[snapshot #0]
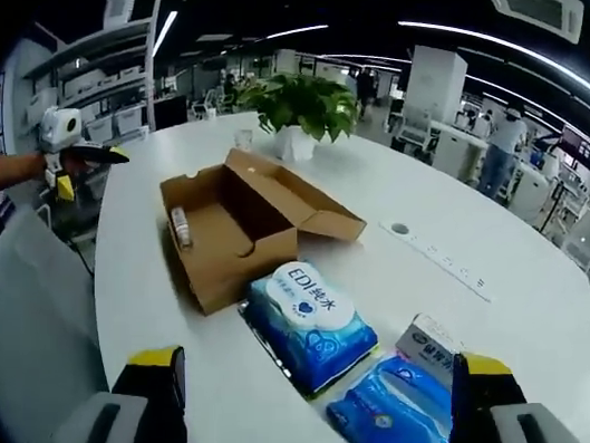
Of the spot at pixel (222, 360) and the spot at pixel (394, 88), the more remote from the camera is the spot at pixel (394, 88).
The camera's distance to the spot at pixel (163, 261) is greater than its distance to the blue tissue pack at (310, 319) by 15.4 cm.
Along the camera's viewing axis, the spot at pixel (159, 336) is 25.4 cm out.
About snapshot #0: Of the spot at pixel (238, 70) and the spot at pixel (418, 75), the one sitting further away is the spot at pixel (238, 70).
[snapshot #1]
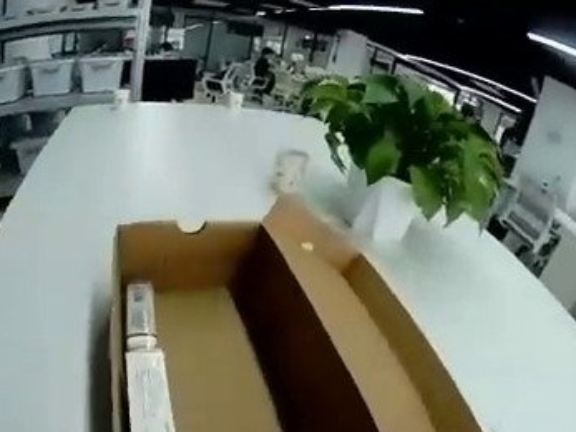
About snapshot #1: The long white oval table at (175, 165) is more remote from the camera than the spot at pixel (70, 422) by 54.2 cm.
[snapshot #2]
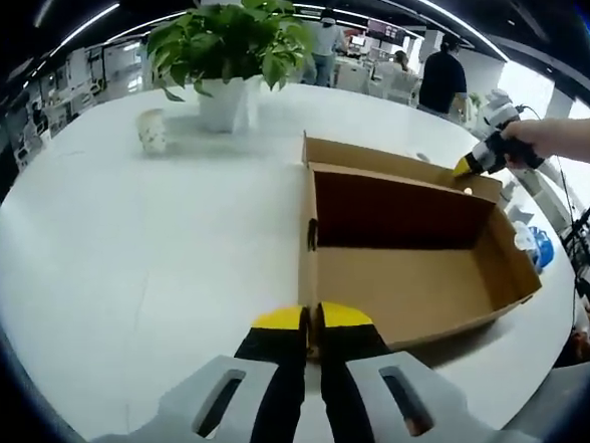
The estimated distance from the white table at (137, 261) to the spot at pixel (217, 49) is 35.0 cm.
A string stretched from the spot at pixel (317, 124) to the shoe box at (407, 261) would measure 40.6 cm.
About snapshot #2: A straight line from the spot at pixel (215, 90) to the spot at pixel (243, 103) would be 6.8 cm long.
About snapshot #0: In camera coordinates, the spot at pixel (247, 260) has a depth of 28.4 cm.
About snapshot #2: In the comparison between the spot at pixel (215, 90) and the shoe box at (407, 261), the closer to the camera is the shoe box at (407, 261).
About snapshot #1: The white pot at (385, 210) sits 61.0 cm from the camera.
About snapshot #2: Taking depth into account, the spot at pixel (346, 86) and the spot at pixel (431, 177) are 288.4 cm apart.
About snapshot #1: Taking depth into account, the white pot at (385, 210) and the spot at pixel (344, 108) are 18.8 cm apart.
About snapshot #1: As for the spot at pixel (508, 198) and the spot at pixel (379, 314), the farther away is the spot at pixel (508, 198).
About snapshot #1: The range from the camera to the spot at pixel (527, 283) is 73.7 cm.
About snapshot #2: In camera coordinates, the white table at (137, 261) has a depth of 20.3 cm.
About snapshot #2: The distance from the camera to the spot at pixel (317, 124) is 49.7 cm.
